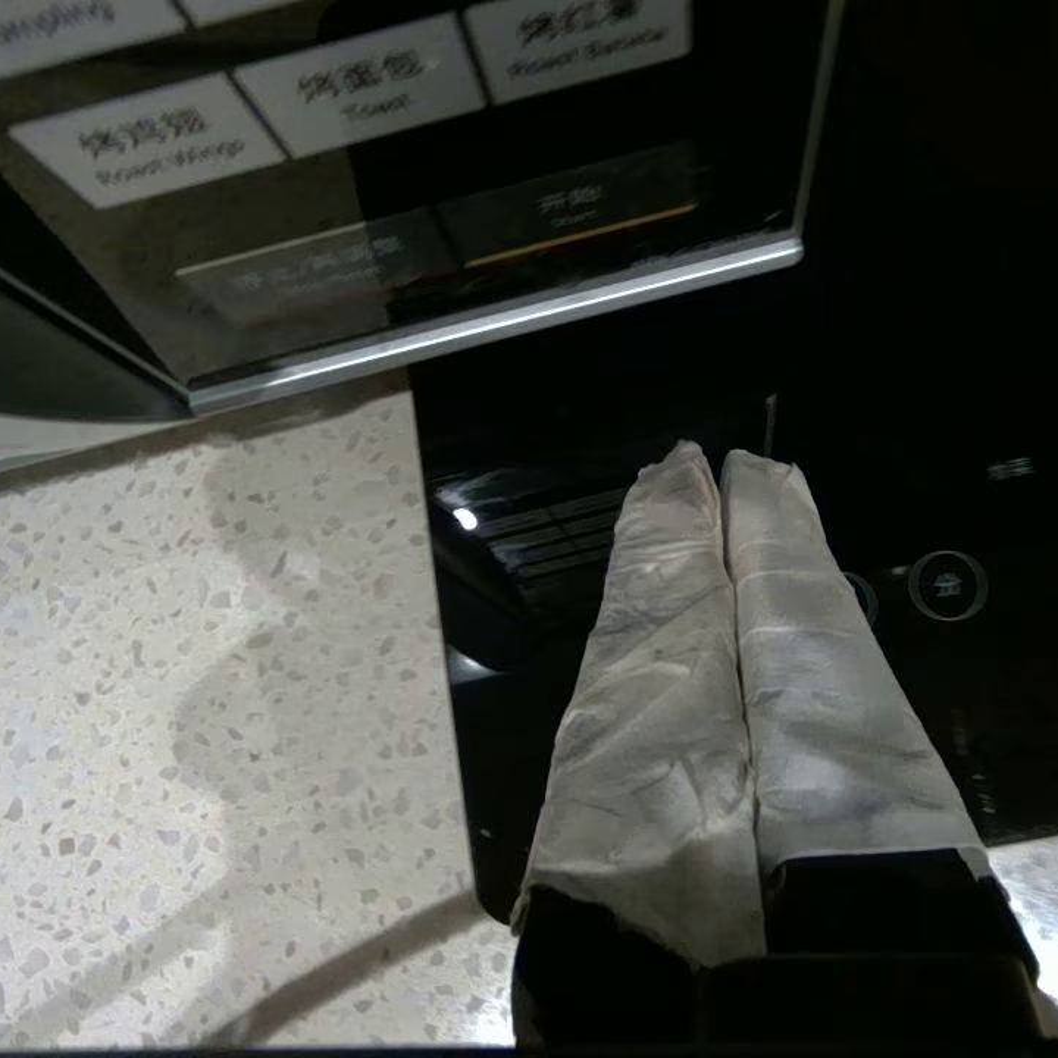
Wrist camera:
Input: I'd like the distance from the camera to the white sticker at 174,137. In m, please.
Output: 0.097 meters
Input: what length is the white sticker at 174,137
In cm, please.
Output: 2.2 centimeters
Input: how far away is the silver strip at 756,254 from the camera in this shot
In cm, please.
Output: 15.2 centimeters
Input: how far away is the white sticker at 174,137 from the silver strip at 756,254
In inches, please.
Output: 3.4 inches
